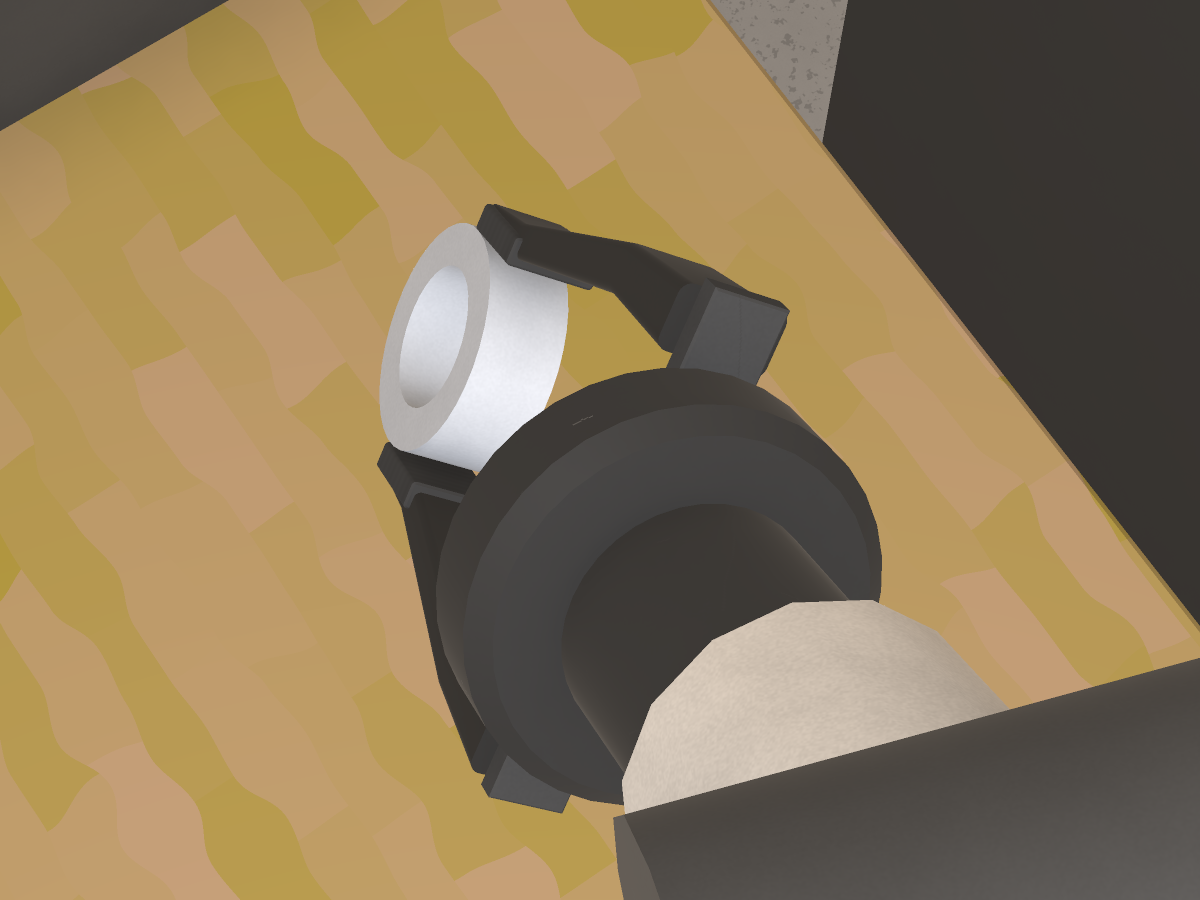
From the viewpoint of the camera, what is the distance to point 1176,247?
1180mm

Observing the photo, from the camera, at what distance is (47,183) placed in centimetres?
94.6

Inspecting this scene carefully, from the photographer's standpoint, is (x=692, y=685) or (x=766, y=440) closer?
(x=692, y=685)

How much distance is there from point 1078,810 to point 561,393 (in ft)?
1.697

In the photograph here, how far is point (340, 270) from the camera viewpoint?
93.7 cm

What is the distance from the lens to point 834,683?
0.468 meters

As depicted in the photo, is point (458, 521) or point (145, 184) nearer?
point (458, 521)

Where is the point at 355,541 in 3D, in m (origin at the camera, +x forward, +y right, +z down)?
(0.906, -0.073, 0.027)

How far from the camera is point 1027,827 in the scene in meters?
0.415

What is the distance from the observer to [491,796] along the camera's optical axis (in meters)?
0.584

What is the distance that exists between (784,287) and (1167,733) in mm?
521

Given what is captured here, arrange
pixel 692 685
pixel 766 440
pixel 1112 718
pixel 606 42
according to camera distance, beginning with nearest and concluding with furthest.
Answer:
pixel 1112 718 < pixel 692 685 < pixel 766 440 < pixel 606 42

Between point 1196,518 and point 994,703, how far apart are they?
859 mm

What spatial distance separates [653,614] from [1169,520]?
2.822 feet

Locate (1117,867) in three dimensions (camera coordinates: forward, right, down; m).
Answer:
(0.410, 0.069, 0.056)

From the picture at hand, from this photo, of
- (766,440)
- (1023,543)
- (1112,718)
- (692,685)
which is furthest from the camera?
(1023,543)

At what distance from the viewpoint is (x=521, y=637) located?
54.1 centimetres

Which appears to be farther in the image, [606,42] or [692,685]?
[606,42]

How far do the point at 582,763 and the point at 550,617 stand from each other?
1.25 inches

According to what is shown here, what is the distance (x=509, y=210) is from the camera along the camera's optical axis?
650 millimetres

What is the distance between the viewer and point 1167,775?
0.419 meters

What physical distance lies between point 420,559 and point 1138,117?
0.582m

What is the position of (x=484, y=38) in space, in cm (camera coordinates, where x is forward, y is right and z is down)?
(96.7, -3.7, -13.0)
